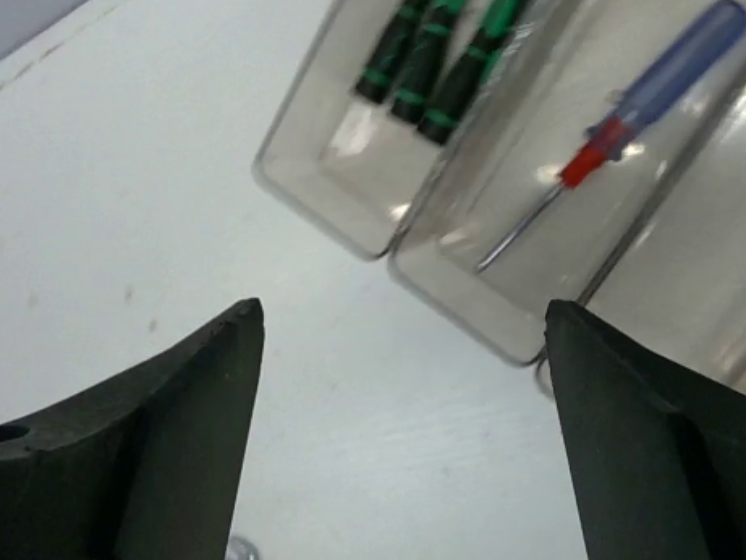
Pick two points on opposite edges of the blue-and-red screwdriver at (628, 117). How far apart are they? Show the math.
True size: about 16.9 cm
Edges: (476, 269), (740, 6)
Size in pixels = sqrt((740 - 476)^2 + (269 - 6)^2) = 373 px
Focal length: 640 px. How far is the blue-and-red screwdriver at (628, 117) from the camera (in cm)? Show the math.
Distance from the camera = focal length * true size / size in pixels = 640 * 16.9 / 373 = 29.0 cm
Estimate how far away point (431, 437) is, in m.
0.352
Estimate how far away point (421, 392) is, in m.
0.352
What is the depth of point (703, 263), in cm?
29.4
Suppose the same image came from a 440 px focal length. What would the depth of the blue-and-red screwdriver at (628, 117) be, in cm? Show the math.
Distance from the camera = focal length * true size / size in pixels = 440 * 16.9 / 373 = 19.9 cm
